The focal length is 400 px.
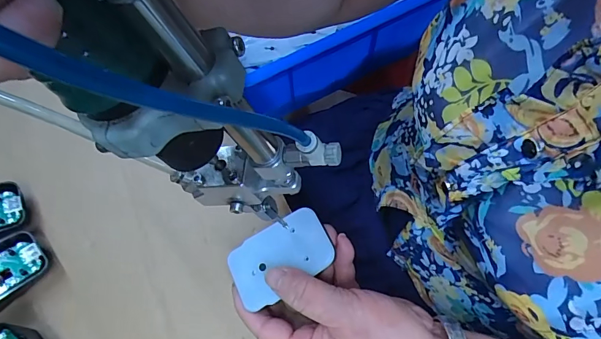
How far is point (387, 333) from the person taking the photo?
0.215 meters

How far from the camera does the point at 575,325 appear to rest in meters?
0.215

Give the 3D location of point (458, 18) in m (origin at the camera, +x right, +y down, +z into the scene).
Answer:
(0.098, -0.094, 0.247)

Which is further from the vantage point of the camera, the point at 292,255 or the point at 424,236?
the point at 424,236

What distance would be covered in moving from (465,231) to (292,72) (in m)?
0.370

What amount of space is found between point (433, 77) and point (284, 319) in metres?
0.187

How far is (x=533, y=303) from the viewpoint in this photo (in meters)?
0.231

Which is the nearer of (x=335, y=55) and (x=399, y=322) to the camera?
(x=399, y=322)

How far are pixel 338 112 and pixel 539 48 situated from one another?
1.304 ft

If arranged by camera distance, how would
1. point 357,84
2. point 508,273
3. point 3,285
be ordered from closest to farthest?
point 508,273
point 3,285
point 357,84

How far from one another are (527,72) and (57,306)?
373 millimetres

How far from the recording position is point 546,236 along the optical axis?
0.211 meters

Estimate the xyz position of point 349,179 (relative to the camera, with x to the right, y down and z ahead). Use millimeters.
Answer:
(64, 13, 521)

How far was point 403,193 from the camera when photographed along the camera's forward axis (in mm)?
364

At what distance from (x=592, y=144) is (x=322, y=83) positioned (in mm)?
478

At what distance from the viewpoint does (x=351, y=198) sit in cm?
50.6

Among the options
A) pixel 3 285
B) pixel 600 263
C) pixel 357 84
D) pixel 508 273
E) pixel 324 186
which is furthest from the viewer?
pixel 357 84

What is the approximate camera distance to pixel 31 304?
1.061 feet

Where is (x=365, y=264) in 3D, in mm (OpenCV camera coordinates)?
(80, 117, 483)

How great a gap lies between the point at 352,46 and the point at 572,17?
15.86 inches

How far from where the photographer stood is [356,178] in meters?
0.504

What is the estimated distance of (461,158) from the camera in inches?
9.88

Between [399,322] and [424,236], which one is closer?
[399,322]
